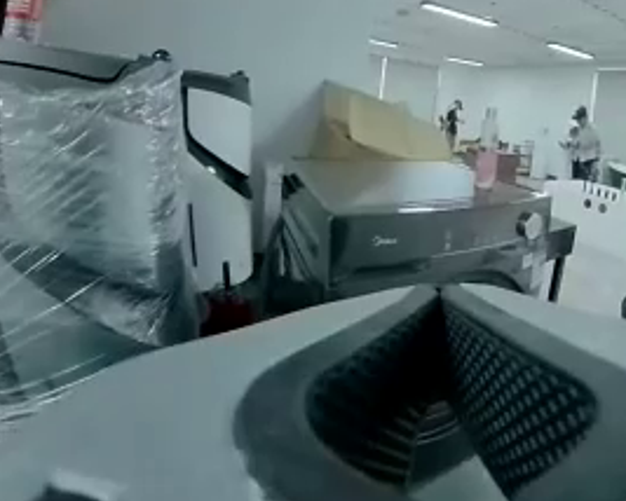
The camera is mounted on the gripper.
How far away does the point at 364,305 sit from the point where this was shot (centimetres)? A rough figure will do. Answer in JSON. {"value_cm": 11}
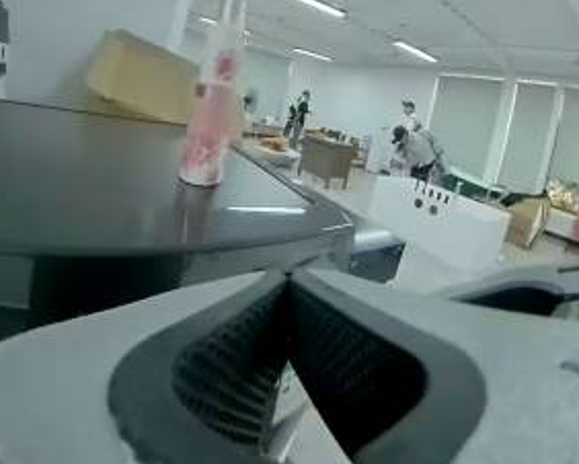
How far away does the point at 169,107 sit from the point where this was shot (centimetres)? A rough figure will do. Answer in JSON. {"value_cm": 86}
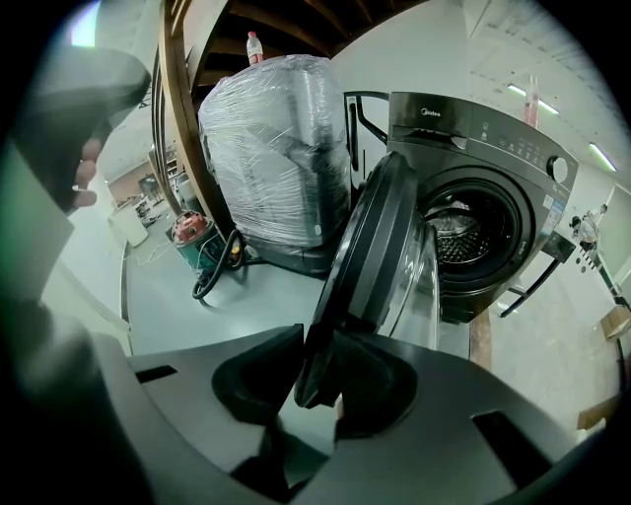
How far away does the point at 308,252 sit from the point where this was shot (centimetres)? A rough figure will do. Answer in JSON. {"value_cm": 79}
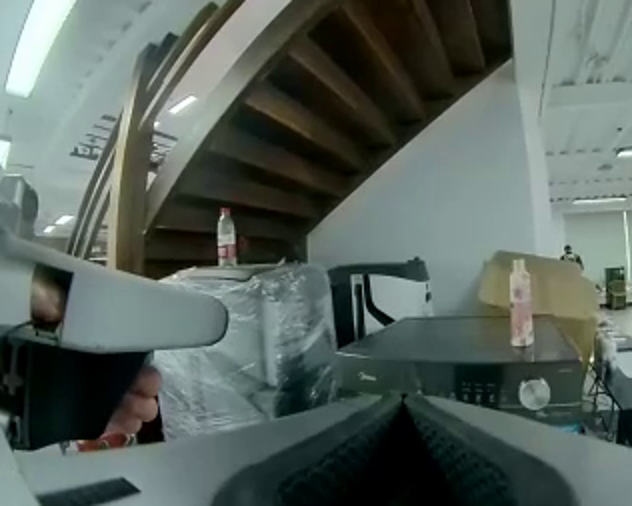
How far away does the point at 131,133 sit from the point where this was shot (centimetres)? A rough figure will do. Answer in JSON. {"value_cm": 153}
